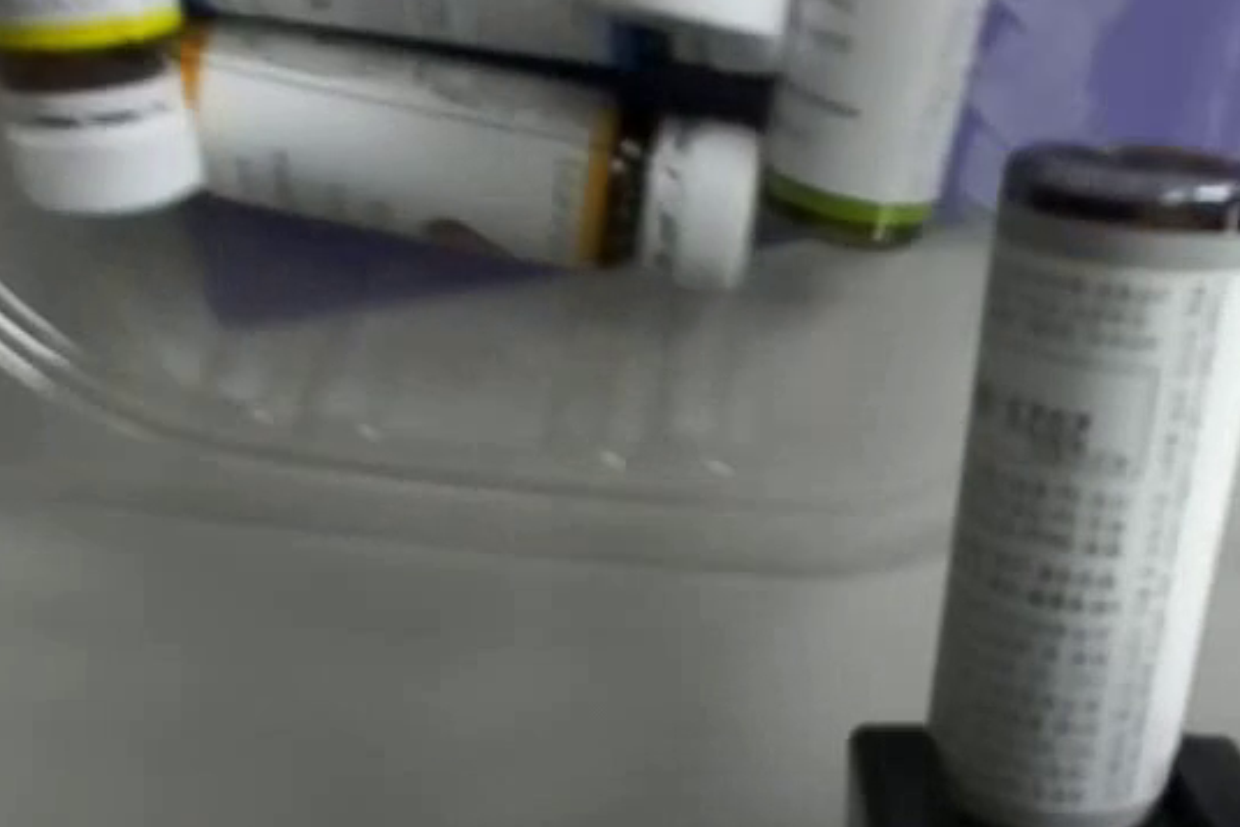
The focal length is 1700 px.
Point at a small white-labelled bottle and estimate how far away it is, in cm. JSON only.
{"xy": [1134, 232], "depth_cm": 13.9}
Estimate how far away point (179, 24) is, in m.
0.202
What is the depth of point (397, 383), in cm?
26.1
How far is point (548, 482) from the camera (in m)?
0.270
